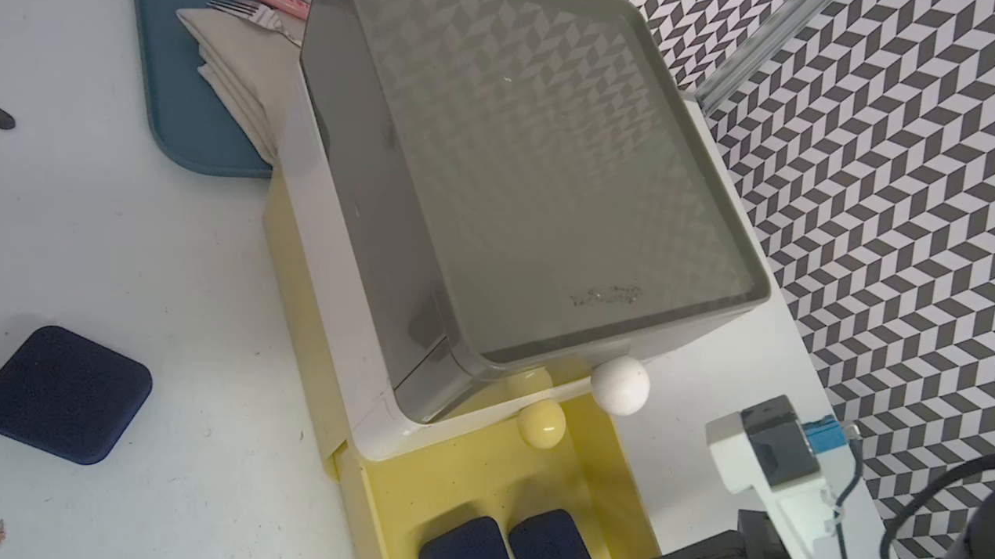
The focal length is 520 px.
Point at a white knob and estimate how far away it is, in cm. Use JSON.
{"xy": [620, 380], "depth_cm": 26.0}
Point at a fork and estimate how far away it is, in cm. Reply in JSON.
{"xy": [260, 15], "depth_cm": 42.4}
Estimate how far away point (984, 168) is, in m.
0.619
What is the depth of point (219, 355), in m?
0.337
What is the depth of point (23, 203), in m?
0.313
